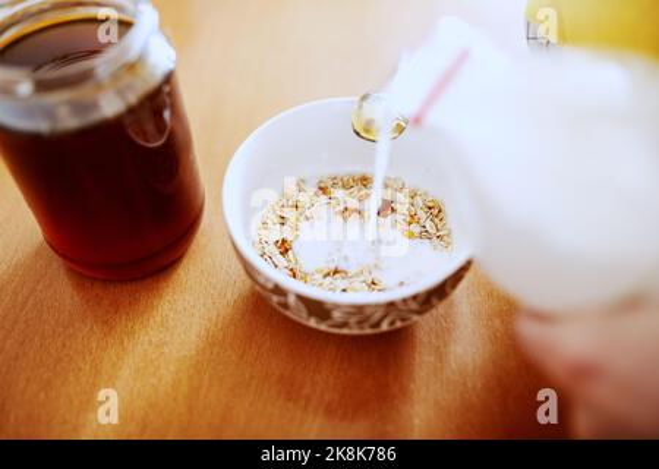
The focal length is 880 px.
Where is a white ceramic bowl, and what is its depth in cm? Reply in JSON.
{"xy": [325, 157], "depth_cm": 50.1}
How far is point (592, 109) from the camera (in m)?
0.356
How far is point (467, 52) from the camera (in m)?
0.383
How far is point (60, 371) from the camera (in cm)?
42.9
